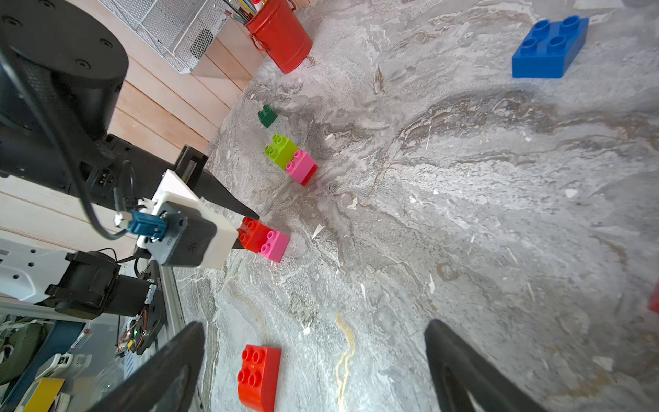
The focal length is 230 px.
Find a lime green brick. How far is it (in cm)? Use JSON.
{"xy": [280, 152], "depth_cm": 27.9}
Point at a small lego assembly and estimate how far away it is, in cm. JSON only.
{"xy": [259, 371], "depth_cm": 21.1}
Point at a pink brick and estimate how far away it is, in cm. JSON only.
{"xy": [278, 241], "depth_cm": 27.6}
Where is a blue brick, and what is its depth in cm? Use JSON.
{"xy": [554, 40], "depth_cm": 17.0}
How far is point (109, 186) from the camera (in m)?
0.189
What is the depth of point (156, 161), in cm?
20.7
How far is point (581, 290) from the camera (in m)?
0.126
